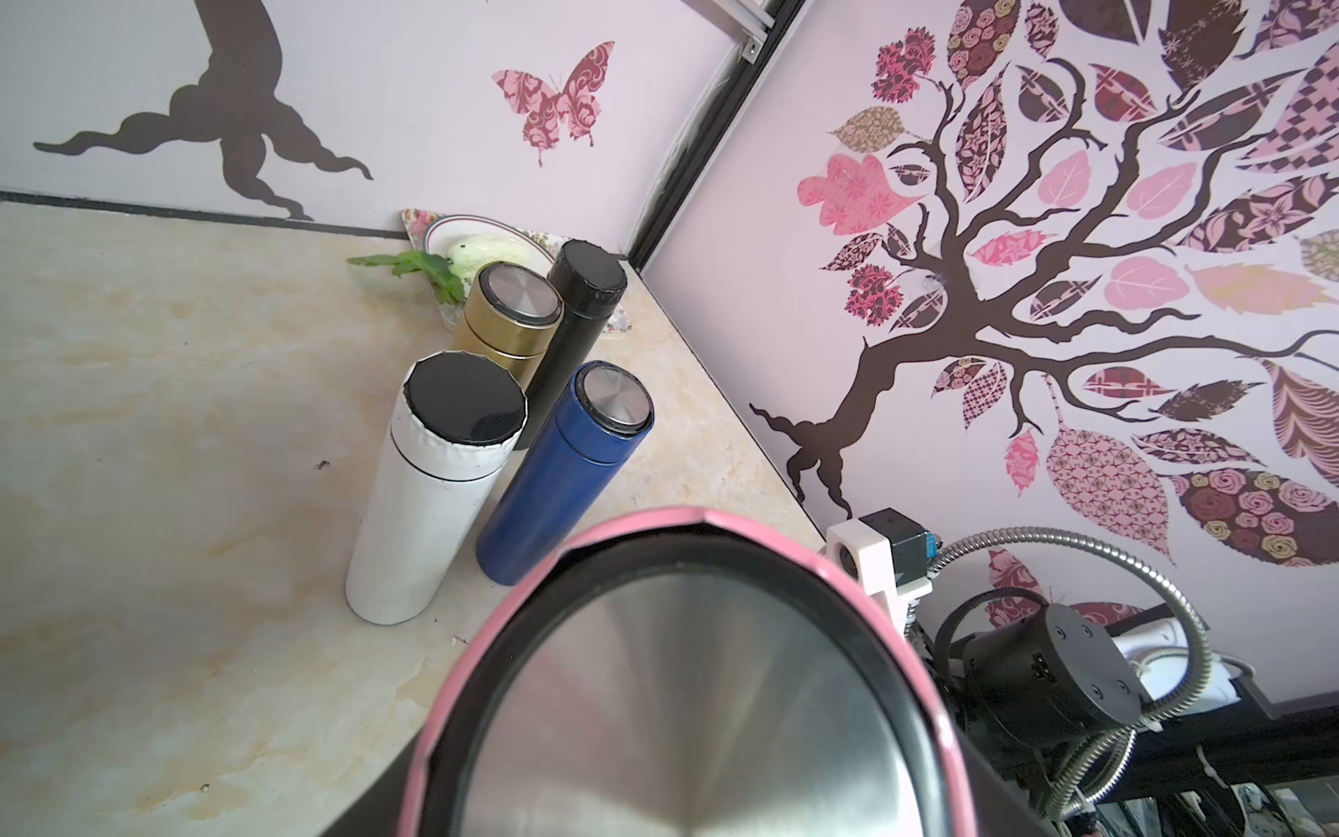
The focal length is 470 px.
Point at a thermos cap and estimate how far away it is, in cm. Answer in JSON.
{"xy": [611, 393], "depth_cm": 31.5}
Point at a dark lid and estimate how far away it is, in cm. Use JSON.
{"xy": [467, 399], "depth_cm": 24.5}
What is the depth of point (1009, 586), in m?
0.649
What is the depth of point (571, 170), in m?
0.769
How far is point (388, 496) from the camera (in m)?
0.265
